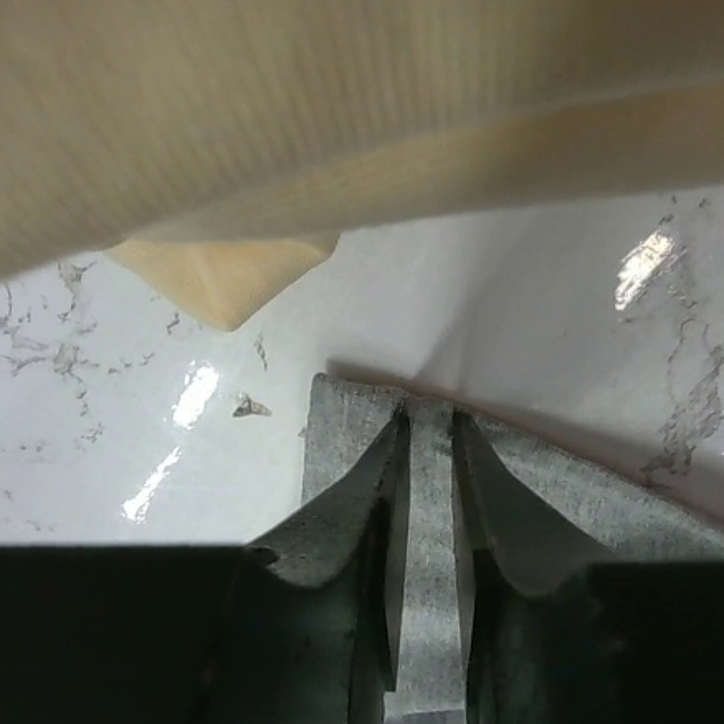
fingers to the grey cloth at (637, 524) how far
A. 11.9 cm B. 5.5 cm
B. 5.5 cm
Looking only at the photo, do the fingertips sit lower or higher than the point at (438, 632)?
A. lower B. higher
B. higher
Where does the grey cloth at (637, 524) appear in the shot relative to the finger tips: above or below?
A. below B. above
A. below
